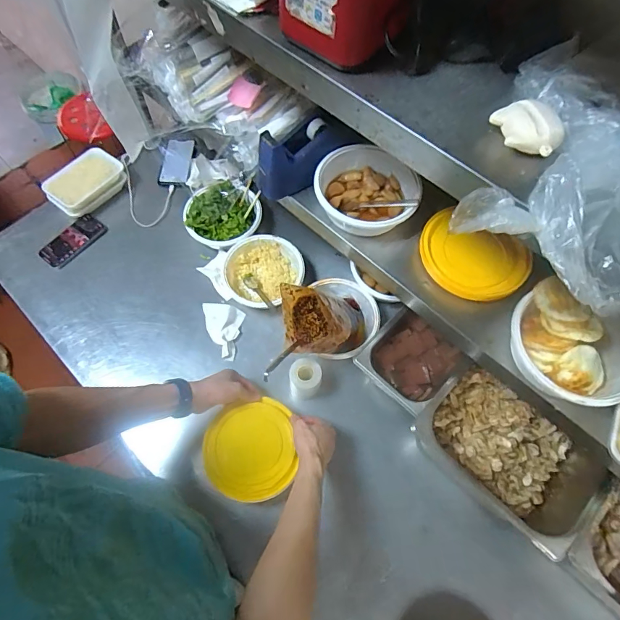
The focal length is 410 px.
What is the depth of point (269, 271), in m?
0.858
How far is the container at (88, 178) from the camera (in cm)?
98.5
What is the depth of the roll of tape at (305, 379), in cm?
75.5
